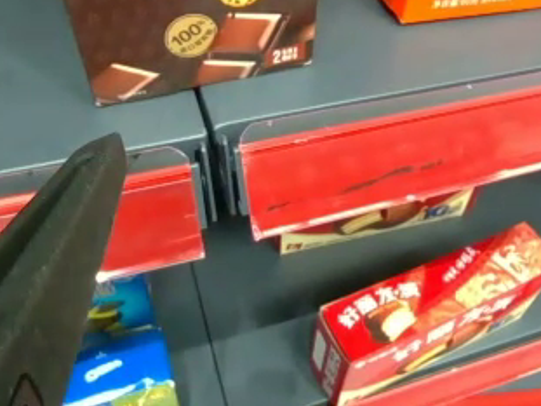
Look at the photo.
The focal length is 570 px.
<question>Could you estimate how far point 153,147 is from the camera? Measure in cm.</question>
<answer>Approximately 20.9 centimetres.</answer>
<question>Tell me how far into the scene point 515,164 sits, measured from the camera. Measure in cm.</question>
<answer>24.8 centimetres or so.</answer>
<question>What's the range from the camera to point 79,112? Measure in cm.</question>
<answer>About 21.9 centimetres.</answer>
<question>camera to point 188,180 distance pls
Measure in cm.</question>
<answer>Close to 20.9 centimetres.</answer>
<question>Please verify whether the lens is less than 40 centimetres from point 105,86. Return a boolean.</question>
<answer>true</answer>
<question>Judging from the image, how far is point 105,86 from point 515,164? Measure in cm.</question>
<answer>approx 17.6 centimetres</answer>
